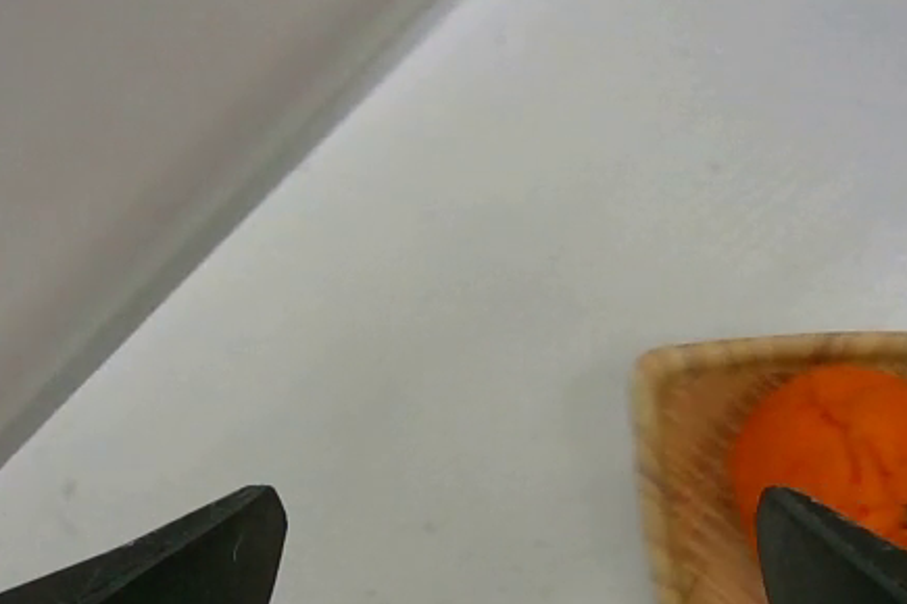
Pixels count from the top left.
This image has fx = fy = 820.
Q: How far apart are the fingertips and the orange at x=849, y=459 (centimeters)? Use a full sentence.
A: The orange at x=849, y=459 is located 10.9 centimeters from the end effector's fingertips.
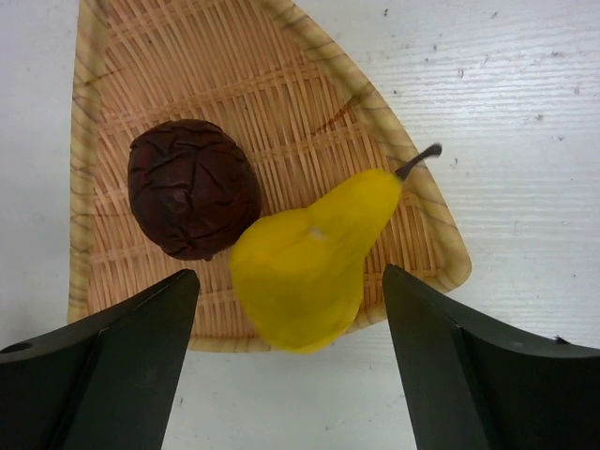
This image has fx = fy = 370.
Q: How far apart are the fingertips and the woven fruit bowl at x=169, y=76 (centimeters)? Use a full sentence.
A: The woven fruit bowl at x=169, y=76 is located 13.1 centimeters from the end effector's fingertips.
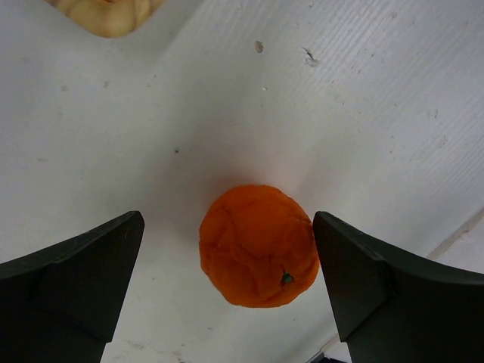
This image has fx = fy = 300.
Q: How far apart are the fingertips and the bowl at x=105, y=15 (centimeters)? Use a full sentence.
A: The bowl at x=105, y=15 is located 9.8 centimeters from the end effector's fingertips.
